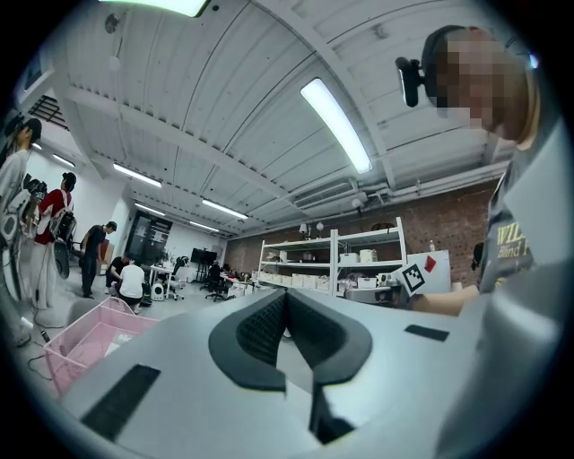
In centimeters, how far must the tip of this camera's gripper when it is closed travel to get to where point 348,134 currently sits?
147.3

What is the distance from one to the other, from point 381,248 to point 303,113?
2.358m

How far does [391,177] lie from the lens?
1.728 metres

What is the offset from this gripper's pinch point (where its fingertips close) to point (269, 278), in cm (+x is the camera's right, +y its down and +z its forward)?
(-37.2, 110.4, 278.1)

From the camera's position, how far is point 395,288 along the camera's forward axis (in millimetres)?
237

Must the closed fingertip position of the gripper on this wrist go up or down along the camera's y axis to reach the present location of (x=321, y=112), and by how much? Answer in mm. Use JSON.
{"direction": "up", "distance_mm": 1027}

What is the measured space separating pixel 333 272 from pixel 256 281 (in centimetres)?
230.6

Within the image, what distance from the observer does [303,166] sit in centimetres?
208.9

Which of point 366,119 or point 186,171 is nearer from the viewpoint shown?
point 366,119

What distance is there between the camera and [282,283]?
8.508 ft

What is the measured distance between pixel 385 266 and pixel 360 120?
2.096 m

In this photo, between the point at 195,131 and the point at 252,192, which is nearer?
the point at 195,131

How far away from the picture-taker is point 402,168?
5.585 feet

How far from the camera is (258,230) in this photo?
496.7cm

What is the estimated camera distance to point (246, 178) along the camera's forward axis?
2.199 meters

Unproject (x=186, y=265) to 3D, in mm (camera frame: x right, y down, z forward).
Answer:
(-3741, 1490, 4356)

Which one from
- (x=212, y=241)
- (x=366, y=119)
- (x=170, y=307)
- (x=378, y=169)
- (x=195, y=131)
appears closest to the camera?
(x=366, y=119)

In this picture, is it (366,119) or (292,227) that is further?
(292,227)

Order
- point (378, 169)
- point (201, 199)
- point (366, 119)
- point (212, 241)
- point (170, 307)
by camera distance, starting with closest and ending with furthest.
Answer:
point (366, 119) < point (378, 169) < point (170, 307) < point (201, 199) < point (212, 241)

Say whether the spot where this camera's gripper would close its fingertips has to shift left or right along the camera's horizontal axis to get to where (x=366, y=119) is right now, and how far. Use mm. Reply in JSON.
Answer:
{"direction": "right", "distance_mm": 809}

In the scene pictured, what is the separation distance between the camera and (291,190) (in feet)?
9.145

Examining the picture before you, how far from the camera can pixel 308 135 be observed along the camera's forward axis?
1553mm

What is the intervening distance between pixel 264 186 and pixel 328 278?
1.932 metres

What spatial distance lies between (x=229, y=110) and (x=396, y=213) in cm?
301.7

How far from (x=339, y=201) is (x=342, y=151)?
91.1cm

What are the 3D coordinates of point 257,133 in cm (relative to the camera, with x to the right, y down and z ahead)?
(-37.2, -125.0, 157.6)

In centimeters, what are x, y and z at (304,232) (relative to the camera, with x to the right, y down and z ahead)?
(38.3, 12.4, 274.9)
